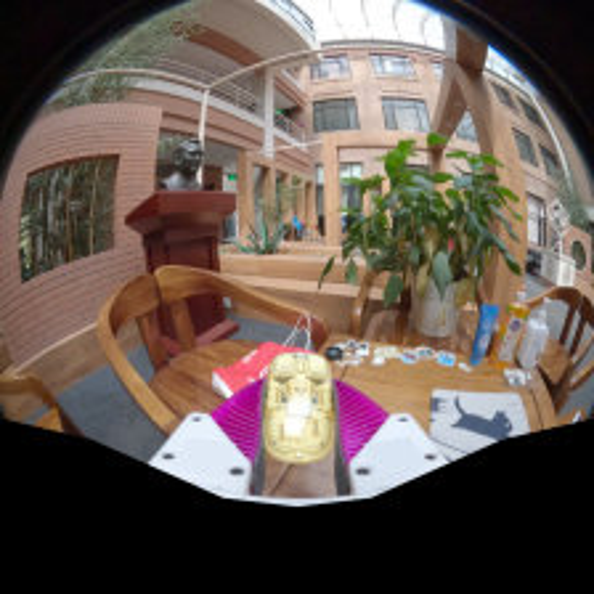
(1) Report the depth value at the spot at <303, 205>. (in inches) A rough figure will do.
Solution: 277 inches
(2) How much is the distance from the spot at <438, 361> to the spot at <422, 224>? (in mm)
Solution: 554 millimetres
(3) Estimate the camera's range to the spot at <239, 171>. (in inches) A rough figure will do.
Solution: 201 inches
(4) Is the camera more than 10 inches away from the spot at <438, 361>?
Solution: Yes
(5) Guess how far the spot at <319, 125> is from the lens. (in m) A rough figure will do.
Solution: 6.91 metres
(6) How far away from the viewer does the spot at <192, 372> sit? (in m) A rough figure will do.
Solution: 0.76 metres
